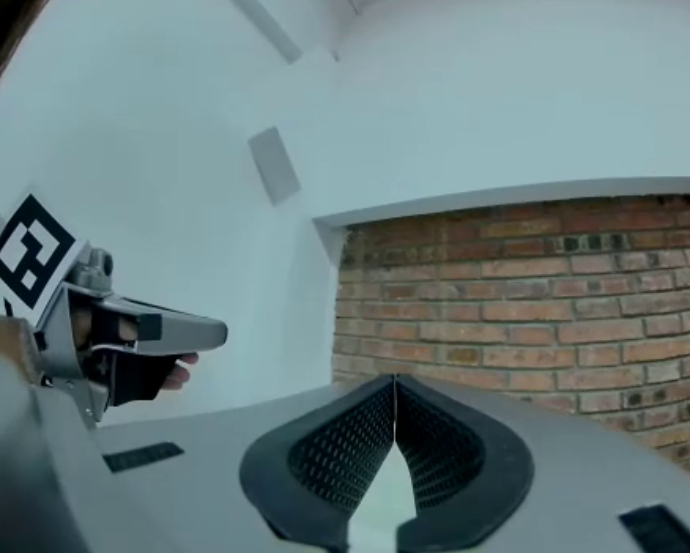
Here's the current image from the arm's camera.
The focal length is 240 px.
Input: How much farther off is the spot at (366, 156) than the spot at (552, 205)?
Output: 219 millimeters
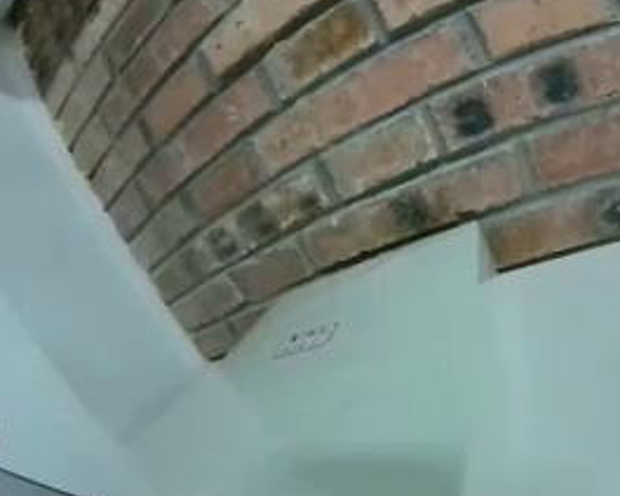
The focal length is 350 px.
Input: How much farther off is the spot at (78, 212) than the spot at (595, 468)?
Output: 399 millimeters
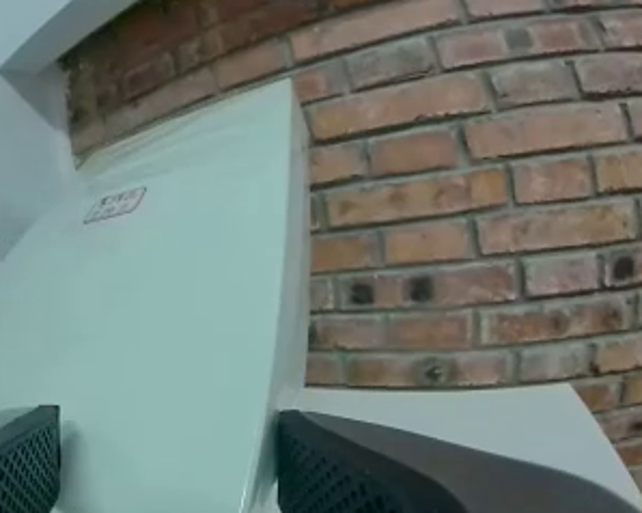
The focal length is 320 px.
Input: How much farther off is the spot at (33, 162) than the spot at (259, 296)?
Output: 319 millimeters
